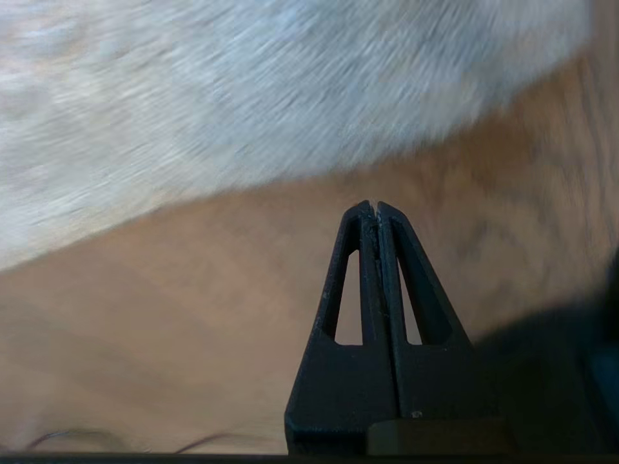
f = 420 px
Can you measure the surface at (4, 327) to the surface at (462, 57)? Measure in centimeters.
50.8 centimeters.
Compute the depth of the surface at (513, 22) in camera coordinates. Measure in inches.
7.8 inches.
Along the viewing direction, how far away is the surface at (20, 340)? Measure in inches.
18.9 inches.
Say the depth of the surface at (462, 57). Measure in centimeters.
21.4 centimeters.
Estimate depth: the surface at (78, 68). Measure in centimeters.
22.6 centimeters.
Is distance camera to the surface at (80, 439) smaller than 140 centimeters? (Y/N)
Y.
